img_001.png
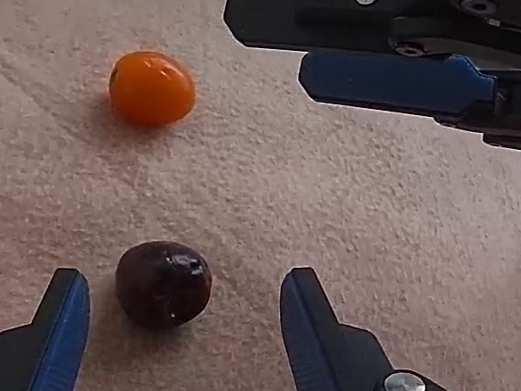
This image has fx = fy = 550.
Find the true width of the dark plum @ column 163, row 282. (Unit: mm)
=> 24
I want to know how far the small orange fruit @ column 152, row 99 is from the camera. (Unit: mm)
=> 175
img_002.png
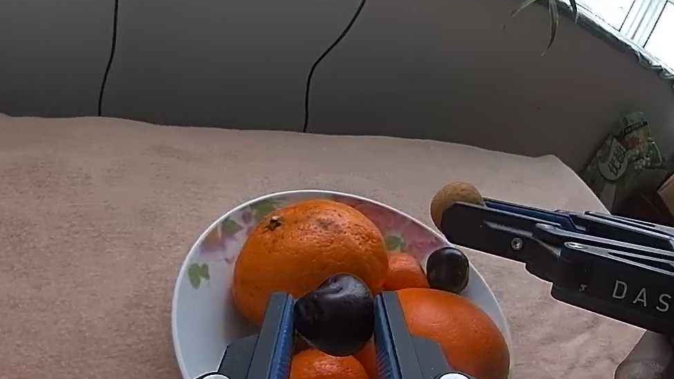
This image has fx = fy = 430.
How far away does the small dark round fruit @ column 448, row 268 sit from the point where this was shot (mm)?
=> 233
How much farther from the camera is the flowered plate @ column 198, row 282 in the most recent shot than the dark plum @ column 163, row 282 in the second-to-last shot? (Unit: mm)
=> 63
